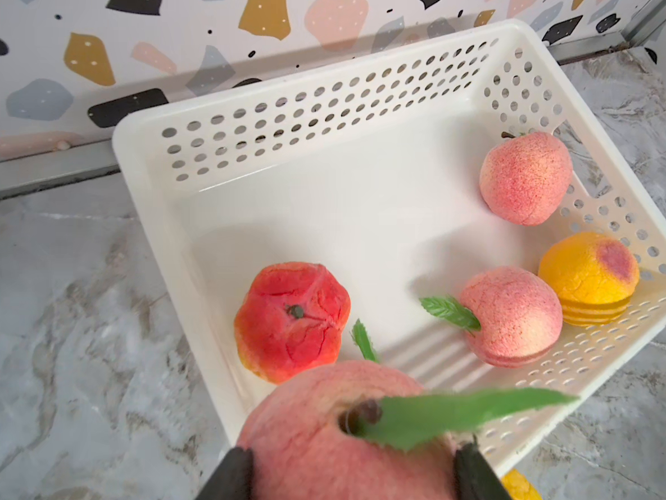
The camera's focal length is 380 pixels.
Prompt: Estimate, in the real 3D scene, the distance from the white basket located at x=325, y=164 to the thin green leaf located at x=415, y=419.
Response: Around 0.259 m.

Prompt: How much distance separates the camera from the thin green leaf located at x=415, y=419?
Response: It's roughly 0.087 m from the lens.

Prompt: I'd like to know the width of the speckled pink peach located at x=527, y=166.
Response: About 0.069 m across.

